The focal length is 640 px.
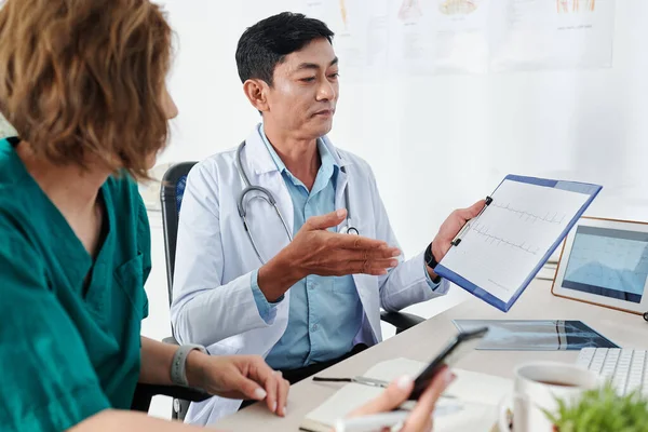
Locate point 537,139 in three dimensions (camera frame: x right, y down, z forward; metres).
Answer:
(0.62, -0.22, 1.86)

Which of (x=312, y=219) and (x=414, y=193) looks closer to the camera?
(x=312, y=219)

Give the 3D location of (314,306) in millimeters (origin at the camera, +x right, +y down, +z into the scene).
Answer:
(-23, 223, 1574)

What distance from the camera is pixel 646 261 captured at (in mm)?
1472

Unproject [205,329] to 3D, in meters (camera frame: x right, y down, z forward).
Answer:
(-0.26, 0.26, 1.43)

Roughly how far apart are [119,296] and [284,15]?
3.17 ft

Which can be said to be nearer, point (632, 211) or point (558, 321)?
point (558, 321)

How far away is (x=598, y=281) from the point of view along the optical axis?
1.54 metres

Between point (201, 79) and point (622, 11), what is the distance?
1478mm

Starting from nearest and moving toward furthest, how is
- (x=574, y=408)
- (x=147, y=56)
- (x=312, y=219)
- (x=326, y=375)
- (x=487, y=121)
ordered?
(x=574, y=408) → (x=147, y=56) → (x=326, y=375) → (x=312, y=219) → (x=487, y=121)

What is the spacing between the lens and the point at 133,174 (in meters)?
0.89

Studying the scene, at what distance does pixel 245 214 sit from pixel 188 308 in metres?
0.28

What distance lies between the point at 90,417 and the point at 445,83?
156 cm

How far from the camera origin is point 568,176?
1834 millimetres

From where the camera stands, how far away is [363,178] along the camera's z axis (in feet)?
5.86

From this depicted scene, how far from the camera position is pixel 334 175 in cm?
173

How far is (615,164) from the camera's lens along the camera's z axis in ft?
5.79

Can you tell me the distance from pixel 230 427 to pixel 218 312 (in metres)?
0.51

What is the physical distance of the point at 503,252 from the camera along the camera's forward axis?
1.32m

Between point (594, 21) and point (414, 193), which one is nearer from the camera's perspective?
point (594, 21)

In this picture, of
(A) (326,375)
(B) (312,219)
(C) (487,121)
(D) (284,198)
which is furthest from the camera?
(C) (487,121)

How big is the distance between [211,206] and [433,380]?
39.8 inches

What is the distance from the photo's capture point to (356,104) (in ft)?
7.07
